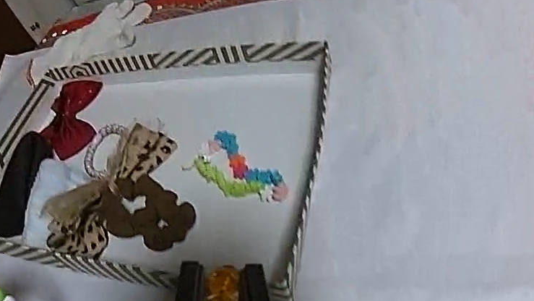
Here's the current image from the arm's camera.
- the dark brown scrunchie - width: 4.7 centimeters
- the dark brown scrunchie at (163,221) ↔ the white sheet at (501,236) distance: 24.3 centimeters
